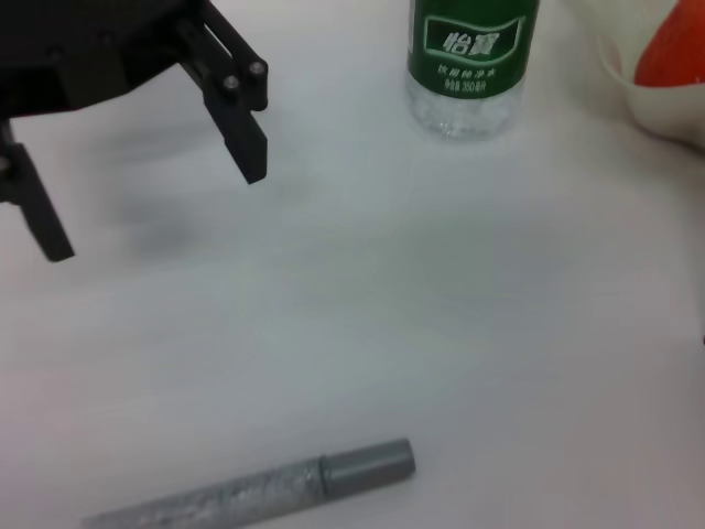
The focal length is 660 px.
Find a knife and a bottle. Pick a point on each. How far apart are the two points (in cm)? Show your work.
Knife: pixel (255, 492), depth: about 22.5 cm
Bottle: pixel (474, 65), depth: about 30.3 cm
Gap across the image: about 18.8 cm
Depth gap = 30.3 - 22.5 = 7.8 cm
Total distance = sqrt(gap across the image^2 + depth gap^2) = sqrt(18.8^2 + 7.8^2) = 20.4 cm
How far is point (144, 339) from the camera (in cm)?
27.6
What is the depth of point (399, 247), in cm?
30.3
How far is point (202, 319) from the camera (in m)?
0.281
